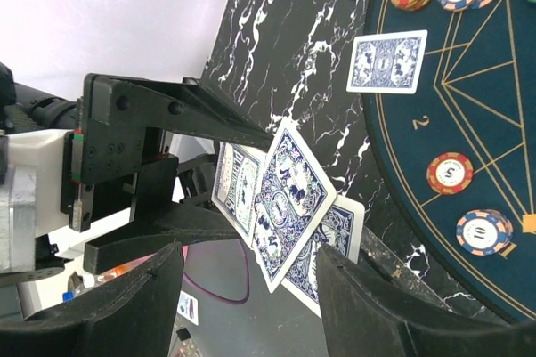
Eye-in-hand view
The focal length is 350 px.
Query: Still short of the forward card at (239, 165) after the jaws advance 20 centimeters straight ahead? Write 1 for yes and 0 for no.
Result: 0
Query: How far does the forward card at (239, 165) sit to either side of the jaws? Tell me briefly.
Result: 0.7 centimeters to the left or so.
